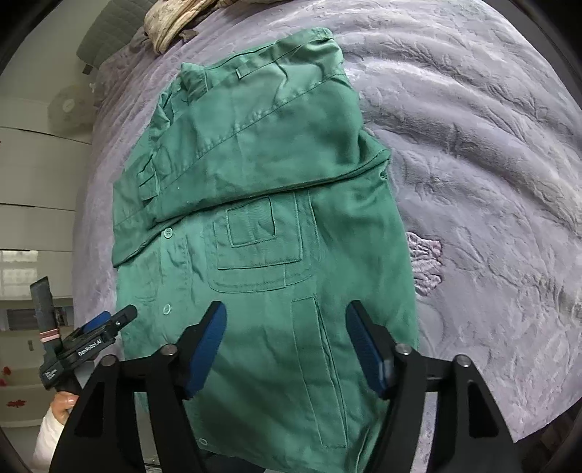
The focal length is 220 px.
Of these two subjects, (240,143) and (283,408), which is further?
(240,143)

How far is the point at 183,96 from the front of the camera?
0.31 metres

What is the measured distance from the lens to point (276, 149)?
0.21 metres

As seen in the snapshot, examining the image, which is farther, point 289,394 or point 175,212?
point 175,212

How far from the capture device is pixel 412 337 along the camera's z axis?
0.14 meters

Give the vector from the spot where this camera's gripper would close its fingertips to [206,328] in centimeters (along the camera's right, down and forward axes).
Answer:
(-3.7, -0.2, -3.8)

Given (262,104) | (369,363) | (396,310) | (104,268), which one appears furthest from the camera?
(104,268)

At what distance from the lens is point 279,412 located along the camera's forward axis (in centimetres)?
17.6

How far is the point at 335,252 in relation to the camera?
0.19m

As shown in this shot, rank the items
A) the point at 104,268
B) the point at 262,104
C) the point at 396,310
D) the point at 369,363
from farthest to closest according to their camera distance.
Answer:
the point at 104,268 > the point at 262,104 > the point at 396,310 > the point at 369,363

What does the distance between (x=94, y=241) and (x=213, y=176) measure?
587 mm

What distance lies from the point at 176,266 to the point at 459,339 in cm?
34.1

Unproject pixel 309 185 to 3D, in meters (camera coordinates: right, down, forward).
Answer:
(0.019, -0.058, 0.203)

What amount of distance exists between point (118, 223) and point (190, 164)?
303mm

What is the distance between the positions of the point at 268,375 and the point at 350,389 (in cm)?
7.6

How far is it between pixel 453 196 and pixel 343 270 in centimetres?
11.6

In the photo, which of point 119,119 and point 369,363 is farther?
point 119,119

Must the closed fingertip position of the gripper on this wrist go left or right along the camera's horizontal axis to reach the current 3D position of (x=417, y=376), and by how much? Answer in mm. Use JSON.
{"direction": "right", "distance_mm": 41}

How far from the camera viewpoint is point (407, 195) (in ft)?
0.56

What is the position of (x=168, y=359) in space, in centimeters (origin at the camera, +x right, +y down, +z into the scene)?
(-4.4, 4.1, 6.8)

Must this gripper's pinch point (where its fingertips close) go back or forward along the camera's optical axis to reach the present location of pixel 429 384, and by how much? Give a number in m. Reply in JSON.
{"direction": "back", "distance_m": 0.071}

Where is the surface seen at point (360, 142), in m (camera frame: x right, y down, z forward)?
(0.064, -0.096, 0.180)

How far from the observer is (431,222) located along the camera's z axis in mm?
156

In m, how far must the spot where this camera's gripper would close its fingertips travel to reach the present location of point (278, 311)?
0.07

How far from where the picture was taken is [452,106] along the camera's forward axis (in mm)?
139

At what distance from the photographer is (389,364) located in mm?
66

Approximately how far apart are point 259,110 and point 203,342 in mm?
246
